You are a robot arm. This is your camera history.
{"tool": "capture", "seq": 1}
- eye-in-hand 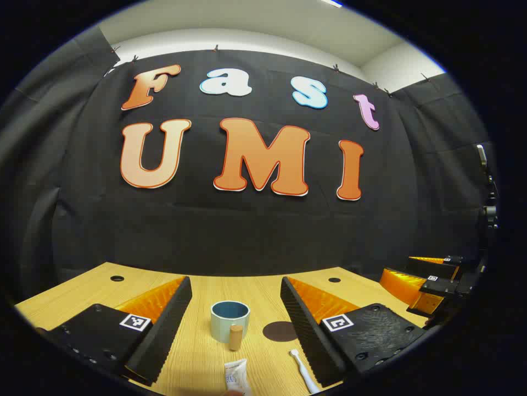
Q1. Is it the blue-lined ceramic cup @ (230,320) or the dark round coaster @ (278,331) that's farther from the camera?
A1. dark round coaster

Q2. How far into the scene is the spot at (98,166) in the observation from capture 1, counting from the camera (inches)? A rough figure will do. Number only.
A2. 19

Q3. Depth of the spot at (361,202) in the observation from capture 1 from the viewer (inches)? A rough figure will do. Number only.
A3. 29

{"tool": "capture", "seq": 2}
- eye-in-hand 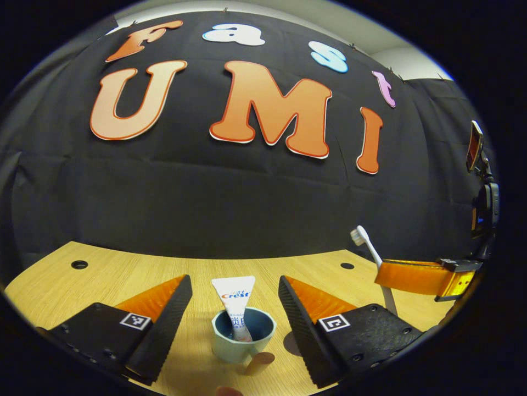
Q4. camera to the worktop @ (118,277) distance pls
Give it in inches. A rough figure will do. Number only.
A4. 11

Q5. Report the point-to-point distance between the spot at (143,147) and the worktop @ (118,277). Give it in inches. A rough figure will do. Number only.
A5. 16

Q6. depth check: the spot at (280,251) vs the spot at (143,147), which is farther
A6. spot at (280,251)

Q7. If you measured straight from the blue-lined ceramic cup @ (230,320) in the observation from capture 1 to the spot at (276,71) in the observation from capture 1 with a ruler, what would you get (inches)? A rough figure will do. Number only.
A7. 42

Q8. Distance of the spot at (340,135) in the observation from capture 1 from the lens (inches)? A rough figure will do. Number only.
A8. 29

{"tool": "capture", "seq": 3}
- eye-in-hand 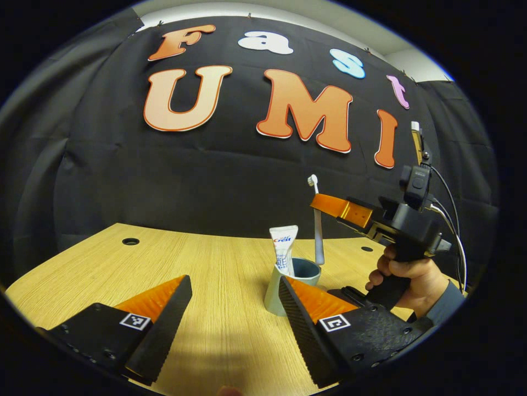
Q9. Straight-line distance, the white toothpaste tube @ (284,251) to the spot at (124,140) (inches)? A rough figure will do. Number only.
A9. 27

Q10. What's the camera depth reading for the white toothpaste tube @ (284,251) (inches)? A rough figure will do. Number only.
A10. 11

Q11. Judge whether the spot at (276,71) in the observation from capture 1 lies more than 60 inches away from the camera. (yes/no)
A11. no

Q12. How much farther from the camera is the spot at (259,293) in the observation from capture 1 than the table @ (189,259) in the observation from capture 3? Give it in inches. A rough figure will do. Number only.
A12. 3

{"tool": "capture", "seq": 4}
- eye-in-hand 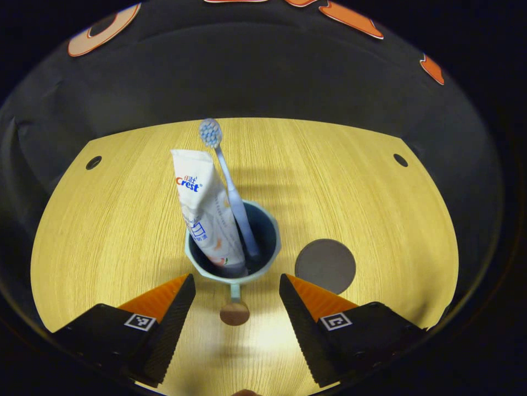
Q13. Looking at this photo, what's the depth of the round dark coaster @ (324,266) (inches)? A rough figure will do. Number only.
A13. 9

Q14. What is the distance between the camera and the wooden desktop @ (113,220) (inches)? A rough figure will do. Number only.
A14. 9

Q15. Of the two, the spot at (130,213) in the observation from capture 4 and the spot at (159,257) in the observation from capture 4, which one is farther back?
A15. spot at (130,213) in the observation from capture 4

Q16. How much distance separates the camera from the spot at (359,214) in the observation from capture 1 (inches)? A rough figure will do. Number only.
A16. 29

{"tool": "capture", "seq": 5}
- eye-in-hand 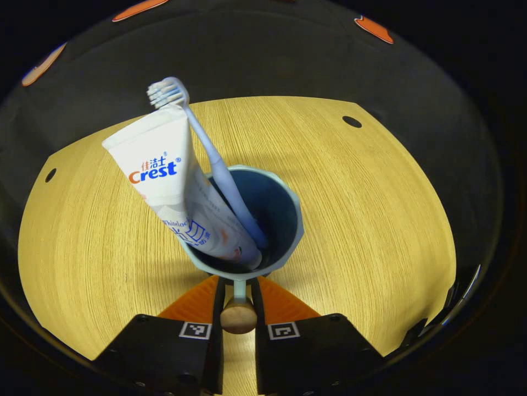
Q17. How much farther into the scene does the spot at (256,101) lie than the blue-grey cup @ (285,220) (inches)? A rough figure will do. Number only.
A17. 10

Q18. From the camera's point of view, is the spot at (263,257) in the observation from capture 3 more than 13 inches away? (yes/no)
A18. yes

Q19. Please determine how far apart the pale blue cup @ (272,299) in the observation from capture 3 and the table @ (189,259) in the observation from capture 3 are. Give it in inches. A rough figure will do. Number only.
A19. 10

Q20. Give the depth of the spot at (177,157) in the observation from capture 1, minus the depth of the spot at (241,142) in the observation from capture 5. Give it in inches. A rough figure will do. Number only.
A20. 10

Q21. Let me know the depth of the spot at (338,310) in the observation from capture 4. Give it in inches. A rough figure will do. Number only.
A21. 3

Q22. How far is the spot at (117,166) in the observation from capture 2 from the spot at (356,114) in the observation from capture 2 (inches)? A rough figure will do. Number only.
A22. 35

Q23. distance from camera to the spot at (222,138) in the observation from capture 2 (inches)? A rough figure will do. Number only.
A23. 18

